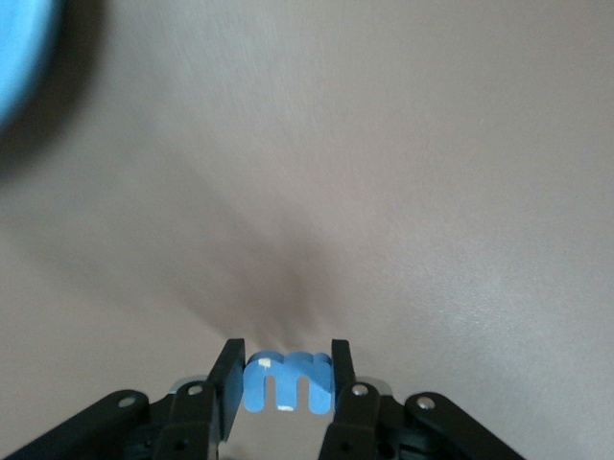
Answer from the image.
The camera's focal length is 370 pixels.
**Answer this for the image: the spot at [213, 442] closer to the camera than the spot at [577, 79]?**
Yes

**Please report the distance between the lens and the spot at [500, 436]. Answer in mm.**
Roughly 193 mm from the viewpoint.

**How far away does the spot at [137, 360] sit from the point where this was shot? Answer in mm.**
Depth: 192 mm.

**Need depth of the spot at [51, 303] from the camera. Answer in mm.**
Depth: 189 mm.

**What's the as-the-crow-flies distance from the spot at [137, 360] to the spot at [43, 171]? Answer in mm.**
Around 106 mm.

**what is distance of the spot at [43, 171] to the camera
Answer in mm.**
It's roughly 180 mm from the lens.

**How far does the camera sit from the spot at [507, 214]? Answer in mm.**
Around 178 mm.

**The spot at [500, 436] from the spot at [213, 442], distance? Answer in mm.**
The distance is about 168 mm.

